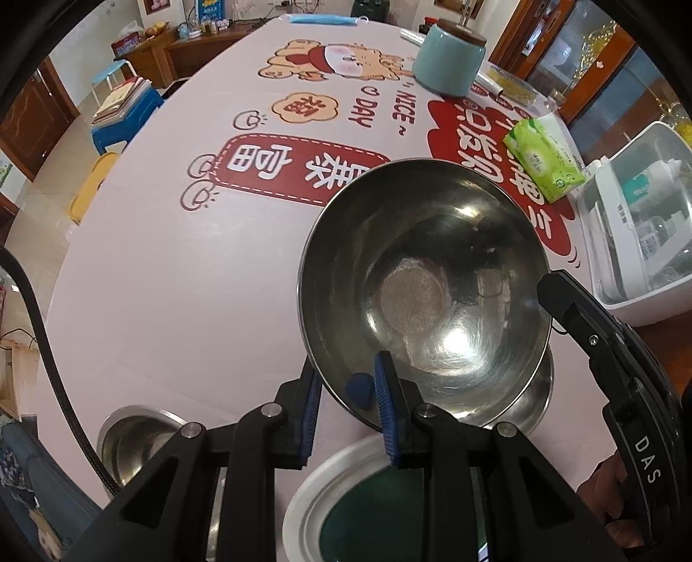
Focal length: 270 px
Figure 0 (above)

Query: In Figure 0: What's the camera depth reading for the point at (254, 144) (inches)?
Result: approximately 10.7 inches
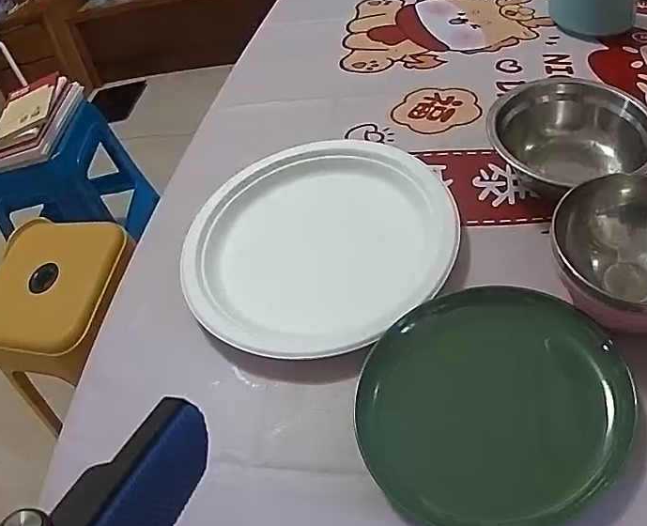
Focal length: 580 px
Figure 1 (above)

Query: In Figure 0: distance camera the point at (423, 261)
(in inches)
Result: approximately 5.4 inches
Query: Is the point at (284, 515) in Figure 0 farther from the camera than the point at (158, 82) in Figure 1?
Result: no
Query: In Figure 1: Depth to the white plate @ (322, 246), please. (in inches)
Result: approximately 18.8 inches
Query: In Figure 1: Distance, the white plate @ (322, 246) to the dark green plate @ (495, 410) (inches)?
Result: approximately 7.9 inches
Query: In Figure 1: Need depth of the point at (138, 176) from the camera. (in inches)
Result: approximately 60.5 inches
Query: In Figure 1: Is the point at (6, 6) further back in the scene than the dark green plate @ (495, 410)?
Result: yes
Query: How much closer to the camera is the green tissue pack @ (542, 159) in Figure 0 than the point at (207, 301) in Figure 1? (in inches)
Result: 7.1 inches
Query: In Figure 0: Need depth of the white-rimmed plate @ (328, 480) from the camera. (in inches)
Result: approximately 6.9 inches
